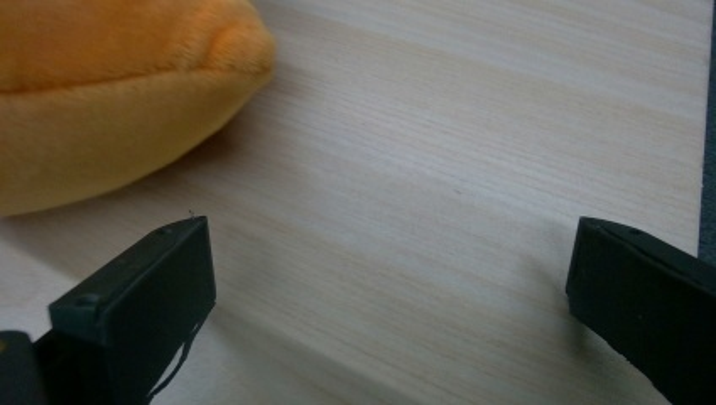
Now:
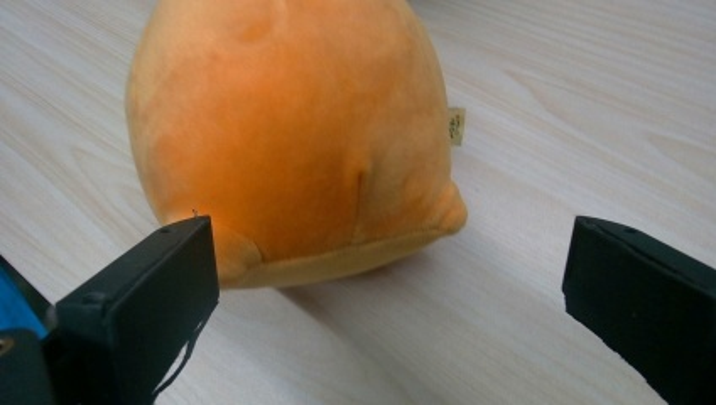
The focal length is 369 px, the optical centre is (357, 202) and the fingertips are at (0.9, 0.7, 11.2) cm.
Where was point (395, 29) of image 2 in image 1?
out of view
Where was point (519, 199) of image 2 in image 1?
[397, 63]
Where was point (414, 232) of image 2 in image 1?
[160, 71]
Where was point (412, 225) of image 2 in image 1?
[147, 54]
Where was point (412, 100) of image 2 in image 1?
out of view
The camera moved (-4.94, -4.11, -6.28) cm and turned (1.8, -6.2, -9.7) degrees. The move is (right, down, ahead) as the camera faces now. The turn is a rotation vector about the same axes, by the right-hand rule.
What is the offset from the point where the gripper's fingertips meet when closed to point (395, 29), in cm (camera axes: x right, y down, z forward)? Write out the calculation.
Match in image 1: out of view, so can't triangulate
Depth by eye ≈ 12.3 cm
Right of the camera = (x - centre x) × depth / focal length = (395 - 357) × 12.3 / 369 = 1.3 cm
Down from the camera = (y - centre y) × depth / focal length = (29 - 202) × 12.3 / 369 = -5.8 cm
From the fingertips = (right, down, depth) - fingertips = (1.3, -5.8, 12.3) - (0.9, 0.7, 11.2) = (0.4, -6.5, 1.1) cm
Would the fingertips close on that exact spot? no
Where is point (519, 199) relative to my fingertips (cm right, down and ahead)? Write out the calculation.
Match in image 1: (397, 63)
Lens distortion: small
Without the rotation = (397, 63) rotated by (-1.8, 6.2, 9.7) degrees = (459, 85)
Disparity in y = 85 - 199 = -114 px
Pixels from centre = 85 - 202 = -117 px
Depth = (focal length × move down - pixels from centre × move ahead) / disparity = (369 × (-4.11) - (-117) × (-6.28)) / (-114) = (-1516.59 - 734.76) / (-114) = -2251.35 / (-114) = 19.7 cm
Right of the camera = (x - centre x) × depth / focal length = (519 - 357) × 19.7 / 369 = 8.6 cm
Down from the camera = (y - centre y) × depth / focal length = (199 - 202) × 19.7 / 369 = -0.2 cm
From the fingertips = (right, down, depth) - fingertips = (8.6, -0.2, 19.7) - (0.9, 0.7, 11.2) = (7.7, -0.9, 8.5) cm
Would the fingertips close on that exact spot? no
